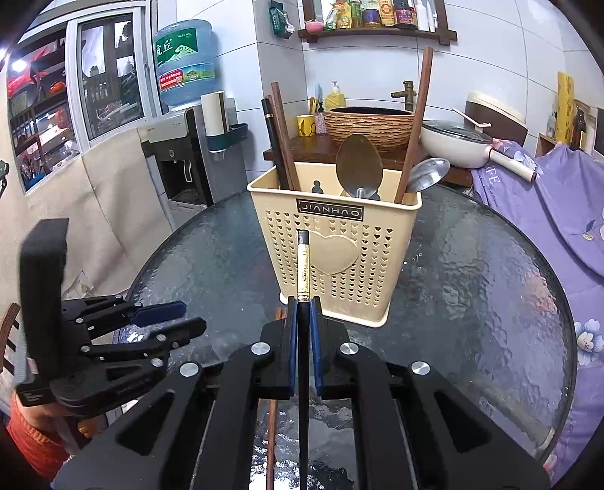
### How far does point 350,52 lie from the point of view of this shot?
84.3 centimetres.

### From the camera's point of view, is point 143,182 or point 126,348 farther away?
Point 143,182.

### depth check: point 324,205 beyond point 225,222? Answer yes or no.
No.

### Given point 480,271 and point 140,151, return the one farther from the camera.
Point 140,151.

